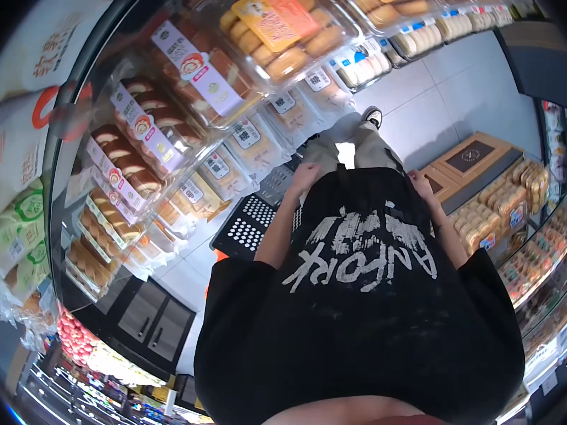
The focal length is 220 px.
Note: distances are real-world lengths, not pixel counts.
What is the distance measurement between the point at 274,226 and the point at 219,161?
0.773ft

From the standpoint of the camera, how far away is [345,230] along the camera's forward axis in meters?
0.321

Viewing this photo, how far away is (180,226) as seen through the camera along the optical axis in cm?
76.3

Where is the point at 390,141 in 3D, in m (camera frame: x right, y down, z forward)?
(0.627, -0.428, 1.126)

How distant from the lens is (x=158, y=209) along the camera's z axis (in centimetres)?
74.7

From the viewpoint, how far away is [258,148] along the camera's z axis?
0.524 m

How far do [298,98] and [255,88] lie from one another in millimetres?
310

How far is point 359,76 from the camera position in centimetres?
46.4

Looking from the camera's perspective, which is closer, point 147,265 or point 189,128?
point 189,128

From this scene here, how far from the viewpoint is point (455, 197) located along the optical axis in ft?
2.656

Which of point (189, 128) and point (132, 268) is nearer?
point (189, 128)

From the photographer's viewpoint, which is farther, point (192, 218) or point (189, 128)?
point (192, 218)

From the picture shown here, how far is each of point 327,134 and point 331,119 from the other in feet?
2.071

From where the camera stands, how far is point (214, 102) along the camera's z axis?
0.794 ft

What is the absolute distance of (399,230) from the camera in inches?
11.64

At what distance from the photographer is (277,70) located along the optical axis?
228mm

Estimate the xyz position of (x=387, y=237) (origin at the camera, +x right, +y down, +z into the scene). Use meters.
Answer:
(0.143, 0.034, 0.273)

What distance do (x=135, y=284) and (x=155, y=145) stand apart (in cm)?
183.3

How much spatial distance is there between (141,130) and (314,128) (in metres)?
0.447

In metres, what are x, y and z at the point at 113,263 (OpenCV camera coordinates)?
(-0.606, 0.173, 0.586)

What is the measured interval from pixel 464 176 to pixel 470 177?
3.6cm
